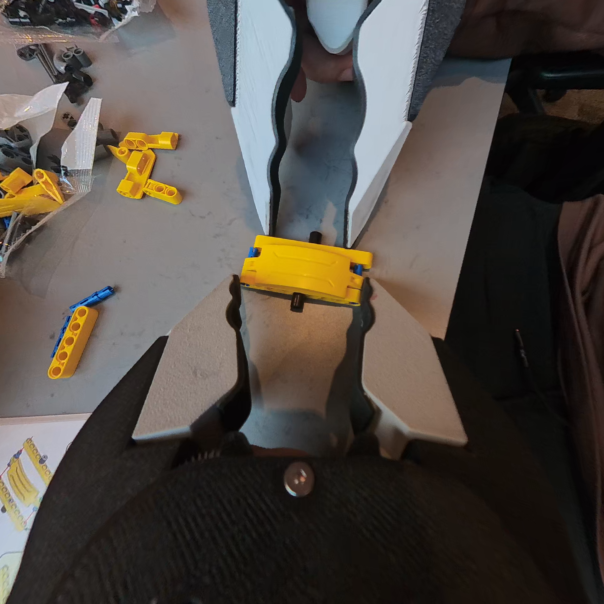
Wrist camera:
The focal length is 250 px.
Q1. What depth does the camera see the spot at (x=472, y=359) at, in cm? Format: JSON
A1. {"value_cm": 23.1}

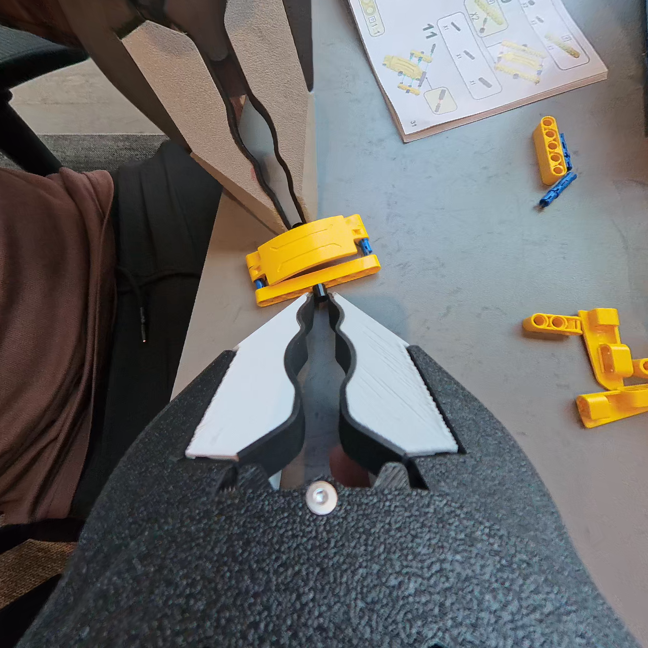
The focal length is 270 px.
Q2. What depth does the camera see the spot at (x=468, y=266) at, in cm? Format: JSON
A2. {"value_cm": 15.0}

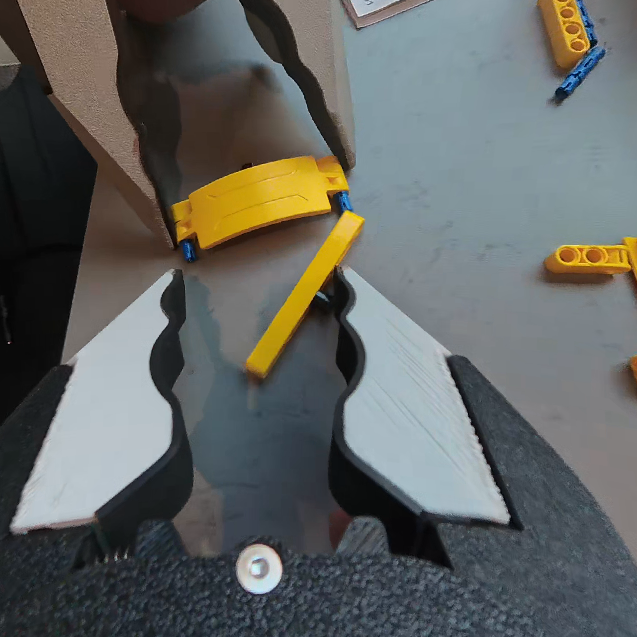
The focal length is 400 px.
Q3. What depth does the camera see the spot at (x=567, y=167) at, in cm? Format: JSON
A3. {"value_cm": 16.5}

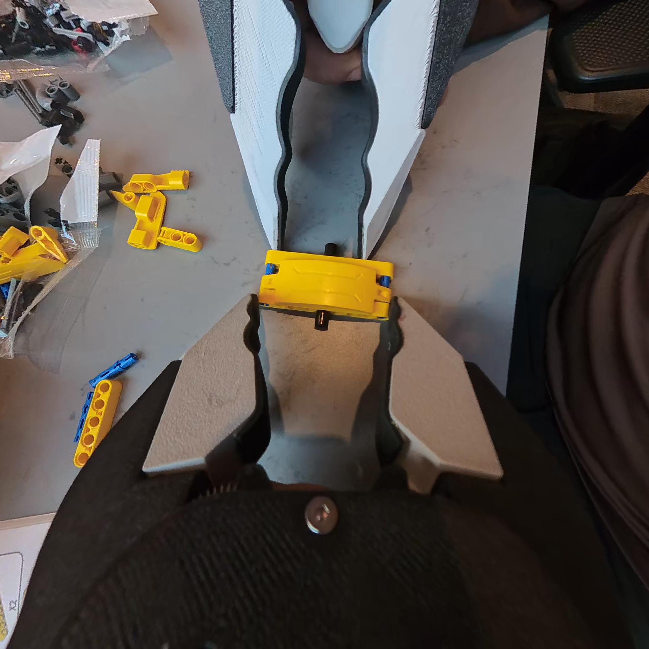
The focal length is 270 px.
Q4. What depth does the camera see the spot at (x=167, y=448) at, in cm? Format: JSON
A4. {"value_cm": 6.5}

